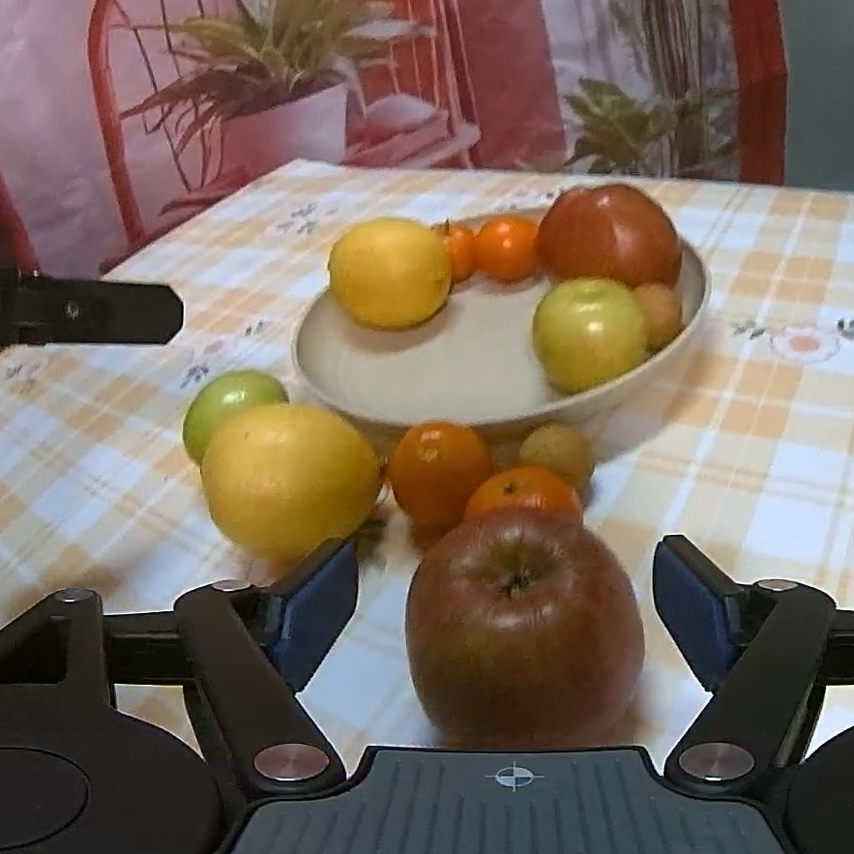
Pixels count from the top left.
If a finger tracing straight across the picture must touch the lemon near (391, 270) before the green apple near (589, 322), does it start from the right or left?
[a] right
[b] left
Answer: [b] left
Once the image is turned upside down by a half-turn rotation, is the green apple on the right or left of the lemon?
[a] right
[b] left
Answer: [b] left
